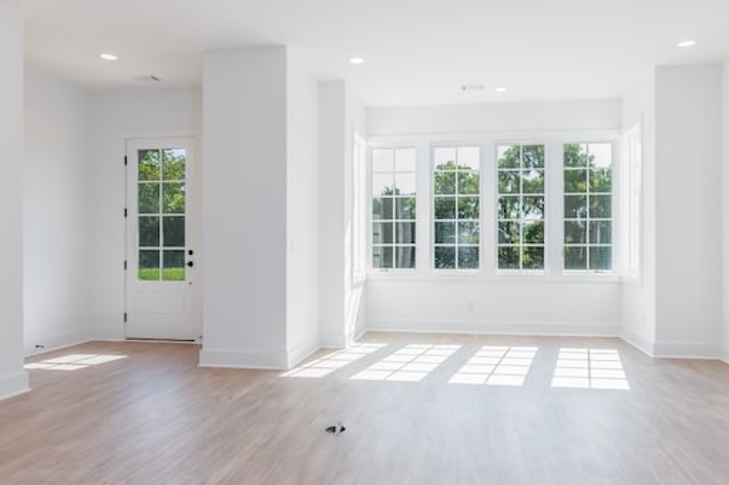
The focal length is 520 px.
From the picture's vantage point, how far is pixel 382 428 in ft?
10.9

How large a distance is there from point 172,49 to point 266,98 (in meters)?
1.04

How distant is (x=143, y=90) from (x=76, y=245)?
81.0 inches

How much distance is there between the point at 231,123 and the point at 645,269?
466cm

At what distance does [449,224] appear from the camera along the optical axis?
707cm

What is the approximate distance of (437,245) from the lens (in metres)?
7.09

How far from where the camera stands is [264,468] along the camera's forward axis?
2758 mm

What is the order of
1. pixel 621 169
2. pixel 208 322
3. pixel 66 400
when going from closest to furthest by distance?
pixel 66 400, pixel 208 322, pixel 621 169

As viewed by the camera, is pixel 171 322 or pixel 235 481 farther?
pixel 171 322

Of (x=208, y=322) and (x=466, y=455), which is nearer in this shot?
(x=466, y=455)

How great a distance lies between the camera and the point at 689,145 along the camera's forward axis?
527 cm

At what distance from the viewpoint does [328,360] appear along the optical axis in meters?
5.36

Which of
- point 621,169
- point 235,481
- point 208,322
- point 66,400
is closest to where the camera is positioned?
point 235,481

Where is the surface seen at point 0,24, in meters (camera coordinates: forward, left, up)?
(4.19, 2.75, 1.65)

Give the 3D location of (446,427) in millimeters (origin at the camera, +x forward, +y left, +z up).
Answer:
(3332, -531, -1195)

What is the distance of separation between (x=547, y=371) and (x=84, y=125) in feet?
20.0

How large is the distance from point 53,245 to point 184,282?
147 centimetres

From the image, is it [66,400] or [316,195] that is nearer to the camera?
[66,400]

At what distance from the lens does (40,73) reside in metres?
6.06

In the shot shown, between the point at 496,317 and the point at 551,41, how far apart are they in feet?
11.6

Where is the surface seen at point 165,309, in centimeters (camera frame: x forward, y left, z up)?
(659, 243, -82)

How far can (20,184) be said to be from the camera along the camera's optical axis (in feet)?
14.2

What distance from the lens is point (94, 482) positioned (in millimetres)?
2647
